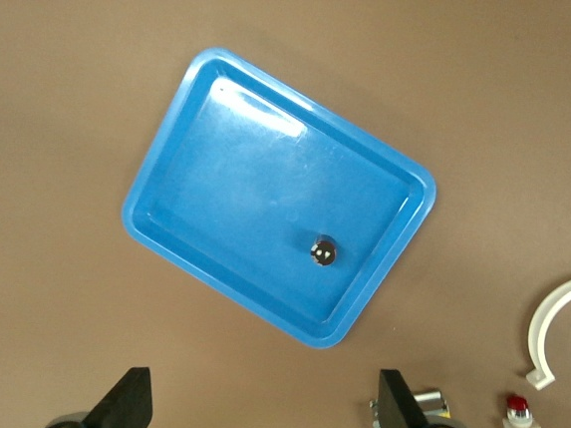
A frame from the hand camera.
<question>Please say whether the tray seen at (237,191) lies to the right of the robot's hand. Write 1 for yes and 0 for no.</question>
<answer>0</answer>
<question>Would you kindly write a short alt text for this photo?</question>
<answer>A blue rectangular tray holding a small dark round object lies on a plain brown surface, with a few other items at the edges.</answer>
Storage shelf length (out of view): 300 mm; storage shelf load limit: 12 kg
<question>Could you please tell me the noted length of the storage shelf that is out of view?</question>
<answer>300 mm</answer>
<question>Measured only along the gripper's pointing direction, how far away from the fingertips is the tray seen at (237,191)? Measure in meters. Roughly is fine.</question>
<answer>around 0.35 metres</answer>
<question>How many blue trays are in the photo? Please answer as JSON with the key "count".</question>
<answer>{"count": 1}</answer>
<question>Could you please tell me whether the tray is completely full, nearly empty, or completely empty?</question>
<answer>The tray is nearly empty, with just one small dark object in it.</answer>
